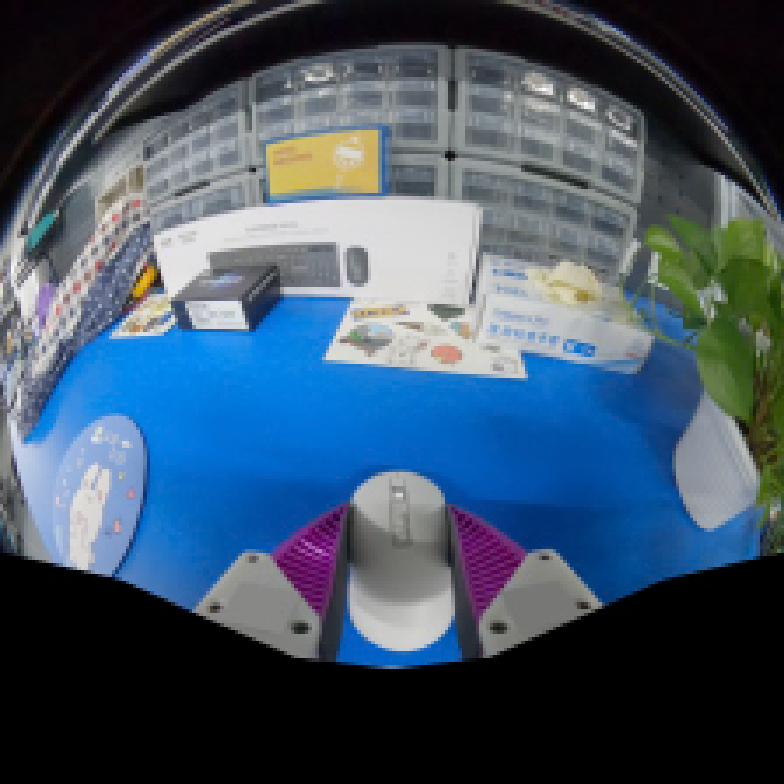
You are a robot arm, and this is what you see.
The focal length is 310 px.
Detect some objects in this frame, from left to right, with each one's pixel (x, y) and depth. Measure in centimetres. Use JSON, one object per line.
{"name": "sticker sheet", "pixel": [155, 316], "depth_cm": 40.6}
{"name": "small black box", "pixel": [218, 299], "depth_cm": 31.9}
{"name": "yellow box", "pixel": [351, 159], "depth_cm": 26.4}
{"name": "sticker sheet", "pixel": [379, 334], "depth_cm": 33.8}
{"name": "white keyboard box", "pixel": [393, 250], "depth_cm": 33.9}
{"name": "clear plastic drawer cabinet", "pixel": [537, 218], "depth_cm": 32.9}

